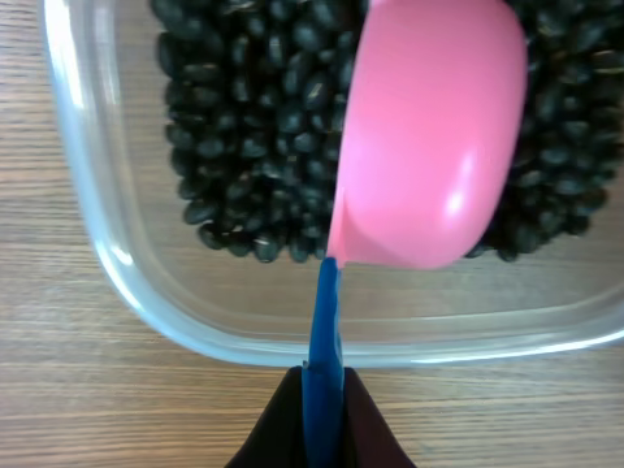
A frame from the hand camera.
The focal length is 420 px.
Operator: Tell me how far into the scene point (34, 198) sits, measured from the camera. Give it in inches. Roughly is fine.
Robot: 7 inches or so.
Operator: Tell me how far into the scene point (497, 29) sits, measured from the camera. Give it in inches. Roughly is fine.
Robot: 4 inches or so.
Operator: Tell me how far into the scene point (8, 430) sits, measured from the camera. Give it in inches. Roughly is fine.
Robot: 9 inches or so.
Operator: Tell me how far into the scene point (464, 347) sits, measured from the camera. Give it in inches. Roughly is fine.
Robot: 8 inches or so.
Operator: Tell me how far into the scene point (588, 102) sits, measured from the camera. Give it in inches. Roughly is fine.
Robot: 5 inches or so.
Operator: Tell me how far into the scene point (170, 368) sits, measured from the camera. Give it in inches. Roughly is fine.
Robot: 8 inches or so.
